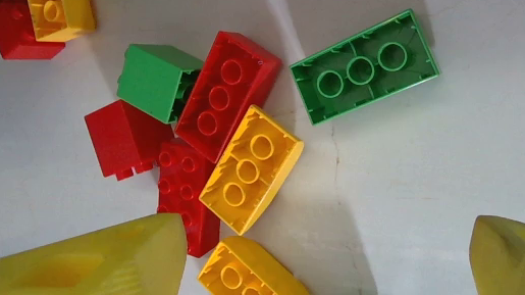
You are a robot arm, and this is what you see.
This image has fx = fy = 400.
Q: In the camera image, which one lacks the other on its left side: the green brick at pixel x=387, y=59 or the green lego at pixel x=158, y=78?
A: the green lego
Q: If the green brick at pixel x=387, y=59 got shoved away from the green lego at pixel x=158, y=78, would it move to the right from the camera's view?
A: yes
